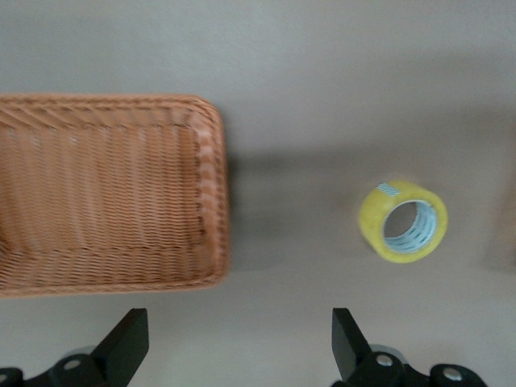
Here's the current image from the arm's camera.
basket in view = yes
